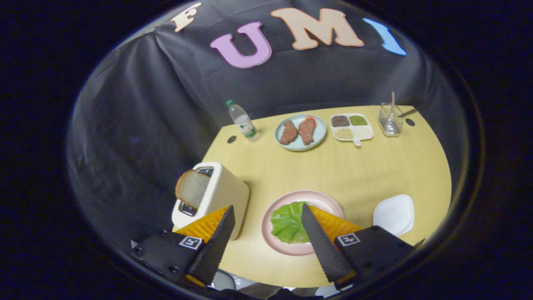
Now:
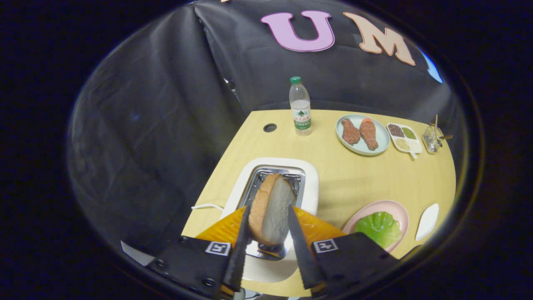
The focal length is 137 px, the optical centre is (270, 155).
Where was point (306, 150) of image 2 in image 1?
[252, 154]
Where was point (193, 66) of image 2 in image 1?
[169, 99]
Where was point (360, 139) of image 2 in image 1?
[298, 137]
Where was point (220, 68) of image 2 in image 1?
[191, 96]
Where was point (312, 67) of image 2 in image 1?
[259, 80]
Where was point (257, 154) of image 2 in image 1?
[220, 161]
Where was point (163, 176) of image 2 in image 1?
[162, 185]
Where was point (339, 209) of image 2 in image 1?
[269, 197]
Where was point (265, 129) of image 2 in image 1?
[229, 141]
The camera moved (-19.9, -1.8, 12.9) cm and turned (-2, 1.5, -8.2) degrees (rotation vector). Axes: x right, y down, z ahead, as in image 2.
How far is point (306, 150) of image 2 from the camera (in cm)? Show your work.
Match in image 1: (252, 154)
Lens distortion: small
Corrected for the turn = (252, 154) rotated by (2, -1.5, 8.2) degrees = (249, 146)
Disparity in x = 249 - 306 = -57 px
Pixels from centre = 249 - 270 = -21 px
Depth = (focal length * move right - pixels from centre * move ahead) / disparity = (137 * (-19.9) - (-21) * 12.9) / (-57) = (-2726.3 - (-270.9)) / (-57) = -2455.4 / (-57) = 43.1 cm
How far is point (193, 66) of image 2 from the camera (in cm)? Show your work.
Match in image 1: (169, 99)
Lens distortion: too large to triangulate
Estimated depth ≈ 43.0 cm
